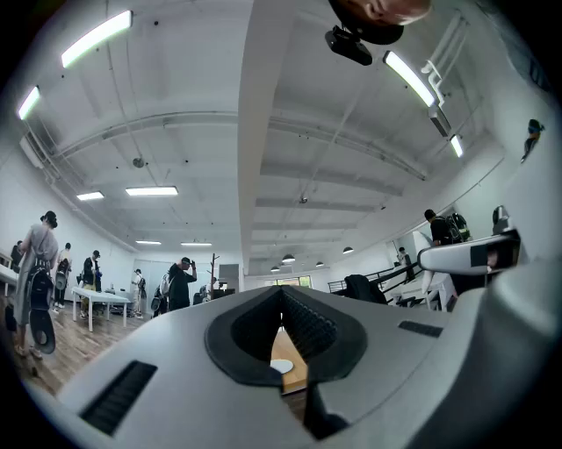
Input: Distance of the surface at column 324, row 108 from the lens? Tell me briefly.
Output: 1.66 metres, roughly.
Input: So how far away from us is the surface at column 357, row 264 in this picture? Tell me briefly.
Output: Looks like 6.80 metres.
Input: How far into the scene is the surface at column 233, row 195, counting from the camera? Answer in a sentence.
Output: I'd estimate 3.72 metres.
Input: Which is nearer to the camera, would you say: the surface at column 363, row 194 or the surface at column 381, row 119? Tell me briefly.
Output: Going with the surface at column 381, row 119.
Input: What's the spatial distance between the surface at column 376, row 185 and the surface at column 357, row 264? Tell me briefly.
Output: approx 4.78 metres
